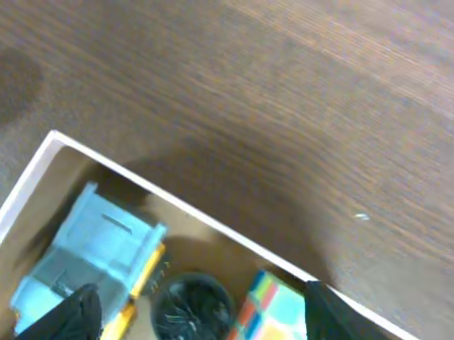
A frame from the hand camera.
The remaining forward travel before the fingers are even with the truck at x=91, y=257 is 62 mm.
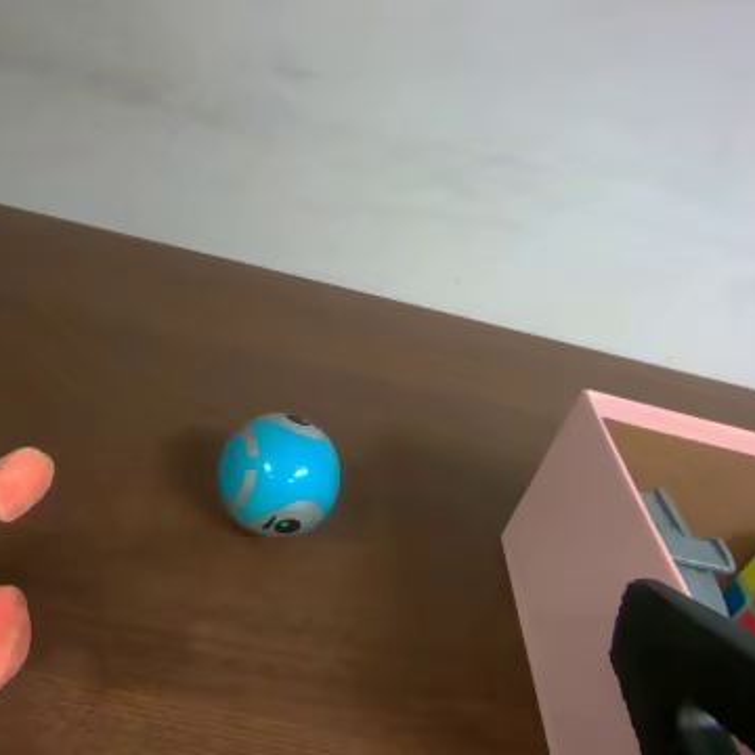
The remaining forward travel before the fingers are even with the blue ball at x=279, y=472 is 189 mm.
